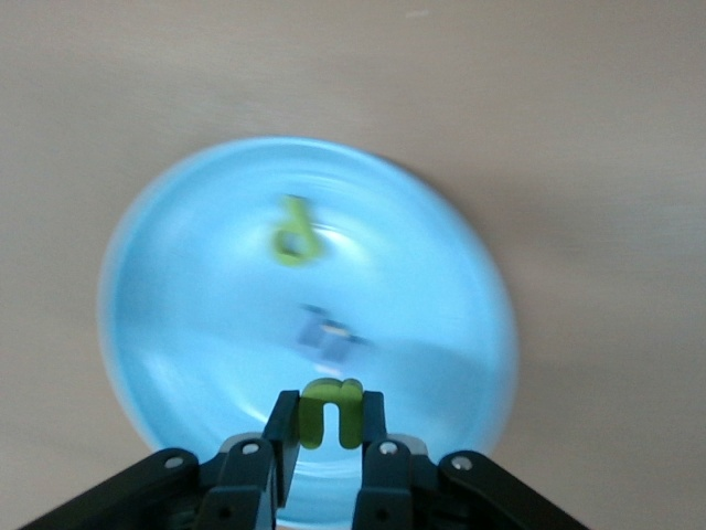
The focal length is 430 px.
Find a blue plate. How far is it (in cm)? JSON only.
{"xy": [216, 325], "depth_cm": 23.5}
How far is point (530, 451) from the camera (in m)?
0.22
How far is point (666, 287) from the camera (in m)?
0.20
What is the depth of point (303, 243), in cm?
21.3
